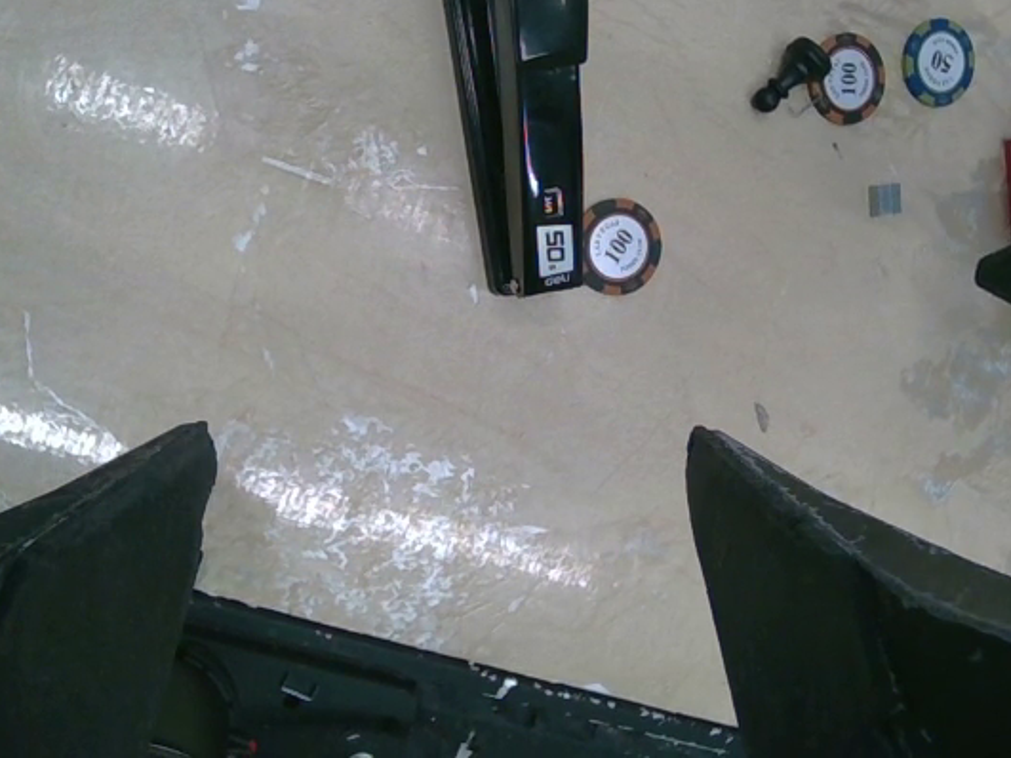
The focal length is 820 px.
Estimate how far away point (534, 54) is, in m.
0.260
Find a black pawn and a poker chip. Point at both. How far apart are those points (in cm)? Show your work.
Black pawn: at (804, 67), depth ≈ 34.4 cm
Poker chip: at (619, 223), depth ≈ 33.6 cm
Gap in the image plane ≈ 10.4 cm
Depth gap = 34.4 − 33.6 = 0.8 cm
Total distance = √(gap in the image plane² + depth gap²) = √(10.4² + 0.8²) = 10.4 cm
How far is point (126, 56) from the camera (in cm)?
27.9
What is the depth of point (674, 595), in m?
0.367
